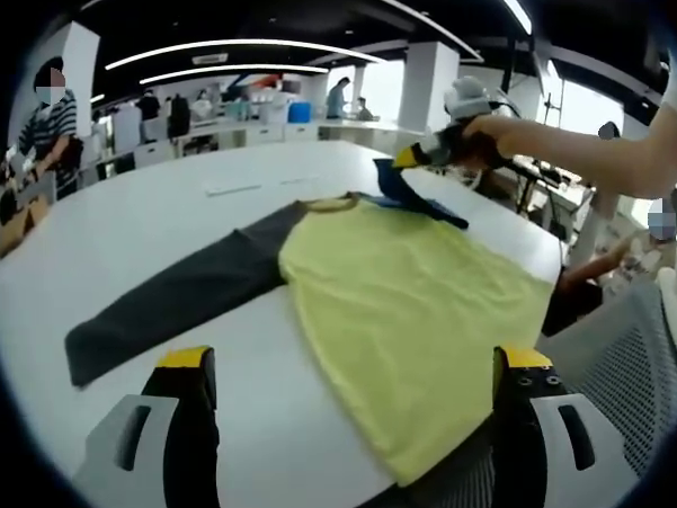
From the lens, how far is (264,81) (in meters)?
4.72

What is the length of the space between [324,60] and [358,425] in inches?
276.84

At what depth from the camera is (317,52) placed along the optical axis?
429.4 cm

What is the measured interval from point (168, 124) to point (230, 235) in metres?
2.21

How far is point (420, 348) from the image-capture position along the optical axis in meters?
0.20

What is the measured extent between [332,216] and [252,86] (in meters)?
6.33

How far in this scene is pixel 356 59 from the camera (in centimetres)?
449.5

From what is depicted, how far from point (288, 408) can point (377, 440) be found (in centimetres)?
7.1

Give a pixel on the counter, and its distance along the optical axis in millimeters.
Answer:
(152,226), 348 millimeters

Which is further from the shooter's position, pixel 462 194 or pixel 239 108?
pixel 239 108

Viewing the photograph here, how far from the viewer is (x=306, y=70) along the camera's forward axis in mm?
5035

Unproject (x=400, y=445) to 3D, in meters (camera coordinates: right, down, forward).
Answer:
(0.041, 0.137, 0.125)

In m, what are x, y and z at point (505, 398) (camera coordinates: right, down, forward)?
(0.065, 0.059, 0.065)

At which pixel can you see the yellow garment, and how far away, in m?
[411,311], 0.244 m

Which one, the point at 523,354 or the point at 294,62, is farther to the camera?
the point at 294,62

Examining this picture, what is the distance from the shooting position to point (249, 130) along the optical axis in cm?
200.0

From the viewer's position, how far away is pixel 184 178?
58.6 centimetres

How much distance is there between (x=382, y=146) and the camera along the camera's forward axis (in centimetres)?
290.7
